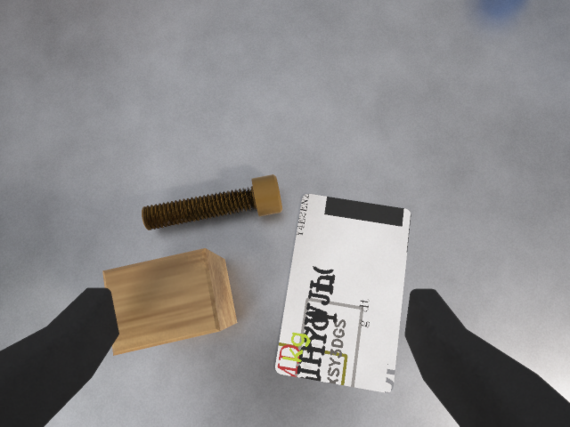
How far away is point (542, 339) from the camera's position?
18.3 centimetres

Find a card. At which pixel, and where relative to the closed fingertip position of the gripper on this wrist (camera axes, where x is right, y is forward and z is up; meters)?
(345,294), offset (0.036, 0.060, -0.006)

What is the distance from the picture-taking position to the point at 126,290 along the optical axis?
0.143 meters

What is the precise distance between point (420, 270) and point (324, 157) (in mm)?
73

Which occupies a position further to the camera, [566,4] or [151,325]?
[566,4]

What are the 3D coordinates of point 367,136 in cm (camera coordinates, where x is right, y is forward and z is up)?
(4.2, 20.4, 4.0)

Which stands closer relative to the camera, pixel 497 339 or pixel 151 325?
pixel 151 325

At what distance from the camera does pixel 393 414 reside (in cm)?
17.7

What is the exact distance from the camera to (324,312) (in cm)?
18.6

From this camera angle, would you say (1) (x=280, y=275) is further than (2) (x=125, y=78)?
No

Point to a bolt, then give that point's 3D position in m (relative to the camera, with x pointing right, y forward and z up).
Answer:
(216, 205), at (-0.031, 0.183, 0.004)

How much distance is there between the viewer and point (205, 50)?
21.6 cm

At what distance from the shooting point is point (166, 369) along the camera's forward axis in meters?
0.182

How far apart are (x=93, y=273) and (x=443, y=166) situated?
181 millimetres

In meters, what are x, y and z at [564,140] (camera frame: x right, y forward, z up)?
(0.142, 0.202, 0.037)

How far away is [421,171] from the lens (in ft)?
0.656

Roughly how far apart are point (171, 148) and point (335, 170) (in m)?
0.085

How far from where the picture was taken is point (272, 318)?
0.186 meters

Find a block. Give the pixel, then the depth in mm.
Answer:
(170, 299), 142 mm

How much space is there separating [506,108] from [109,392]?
0.785 ft
